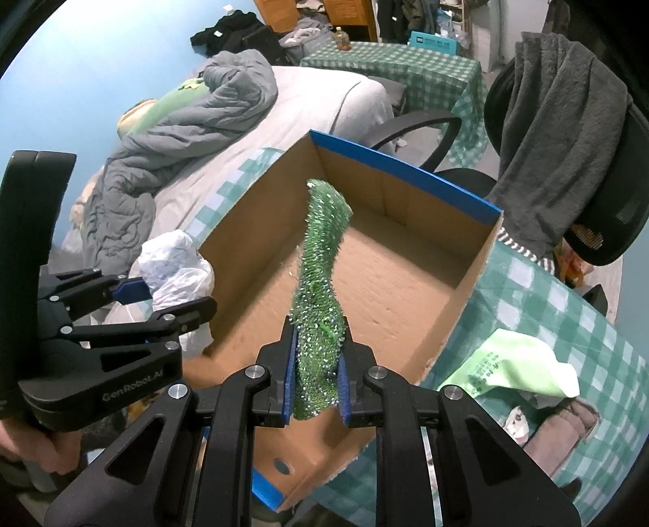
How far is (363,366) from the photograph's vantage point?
0.285 ft

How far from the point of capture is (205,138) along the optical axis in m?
0.845

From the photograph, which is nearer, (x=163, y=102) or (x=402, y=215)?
(x=402, y=215)

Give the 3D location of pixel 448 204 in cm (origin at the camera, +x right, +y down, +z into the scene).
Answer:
(12.4, -5.5, 20.4)

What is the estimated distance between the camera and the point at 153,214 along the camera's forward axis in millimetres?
909

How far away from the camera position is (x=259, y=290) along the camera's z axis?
0.324 m

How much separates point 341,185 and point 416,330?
0.670ft

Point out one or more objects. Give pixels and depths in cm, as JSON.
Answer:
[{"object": "green cloth", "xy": [321, 284], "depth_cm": 10.7}]

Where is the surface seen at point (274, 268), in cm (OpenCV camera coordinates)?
(-5.2, 0.7, 33.0)

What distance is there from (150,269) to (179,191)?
3.092 ft

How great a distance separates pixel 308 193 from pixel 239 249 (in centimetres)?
11.6

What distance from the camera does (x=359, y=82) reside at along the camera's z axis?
885 mm

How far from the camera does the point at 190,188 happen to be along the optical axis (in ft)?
2.912

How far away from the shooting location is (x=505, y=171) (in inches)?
17.26

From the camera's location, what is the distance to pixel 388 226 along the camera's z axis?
305mm

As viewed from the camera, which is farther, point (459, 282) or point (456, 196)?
point (459, 282)

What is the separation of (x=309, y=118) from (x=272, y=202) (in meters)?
0.728
